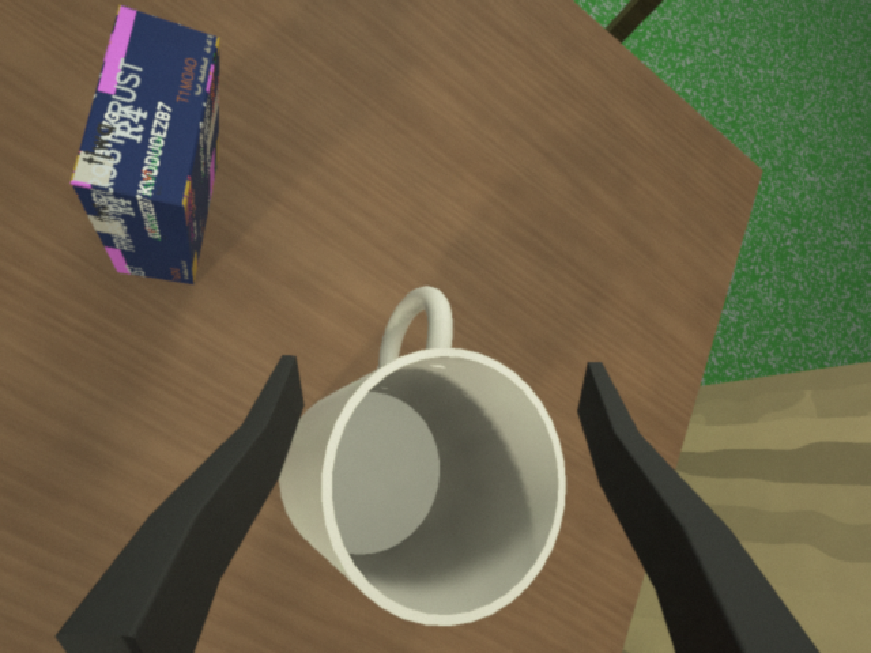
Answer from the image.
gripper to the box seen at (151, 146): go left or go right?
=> Left.
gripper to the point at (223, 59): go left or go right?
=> Left.
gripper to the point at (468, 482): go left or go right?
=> Right.
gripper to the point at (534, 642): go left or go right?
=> Right.
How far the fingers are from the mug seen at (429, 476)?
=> 15.3 cm.
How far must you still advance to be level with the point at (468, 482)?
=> 5.8 cm.
